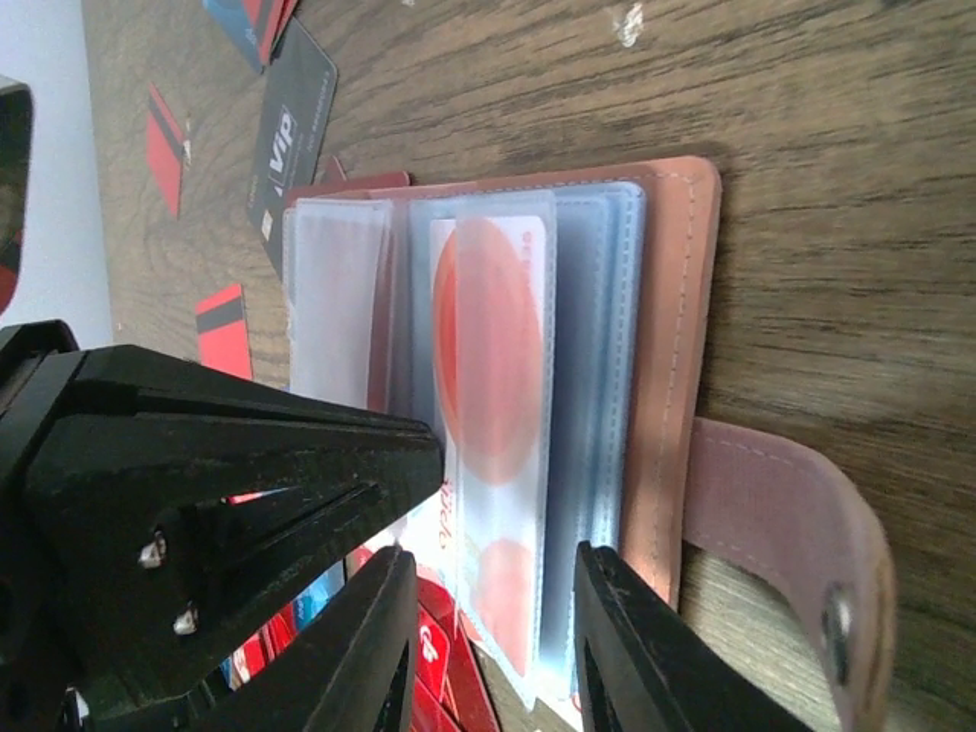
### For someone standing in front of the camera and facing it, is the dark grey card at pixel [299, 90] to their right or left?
Right.

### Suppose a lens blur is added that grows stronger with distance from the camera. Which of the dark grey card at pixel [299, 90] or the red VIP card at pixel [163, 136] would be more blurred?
The red VIP card.

